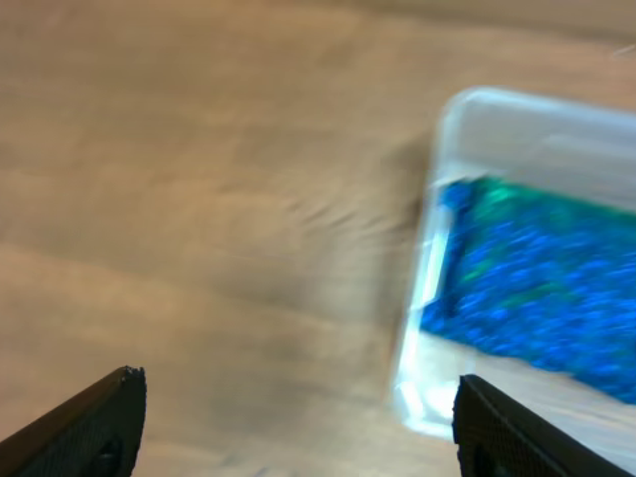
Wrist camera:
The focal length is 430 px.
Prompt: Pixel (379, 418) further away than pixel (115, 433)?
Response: yes

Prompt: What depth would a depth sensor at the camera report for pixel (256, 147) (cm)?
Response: approximately 50.1 centimetres

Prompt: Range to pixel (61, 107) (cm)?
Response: approximately 51.8 centimetres

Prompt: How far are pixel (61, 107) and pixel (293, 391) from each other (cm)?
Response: approximately 44.2 centimetres

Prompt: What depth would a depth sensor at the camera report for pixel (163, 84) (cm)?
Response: approximately 51.9 centimetres

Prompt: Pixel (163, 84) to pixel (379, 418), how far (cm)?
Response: approximately 45.8 centimetres

